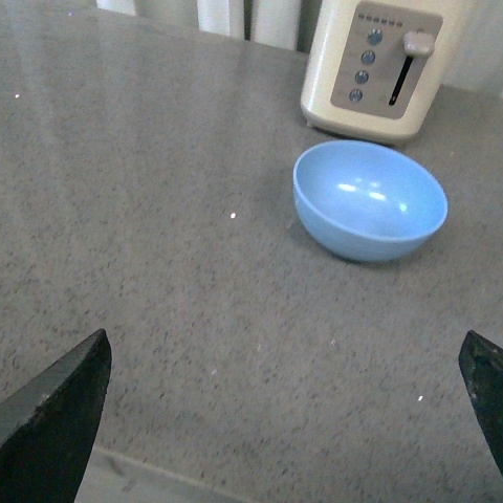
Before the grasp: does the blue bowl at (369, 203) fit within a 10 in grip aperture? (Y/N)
Y
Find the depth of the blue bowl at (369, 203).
407 mm
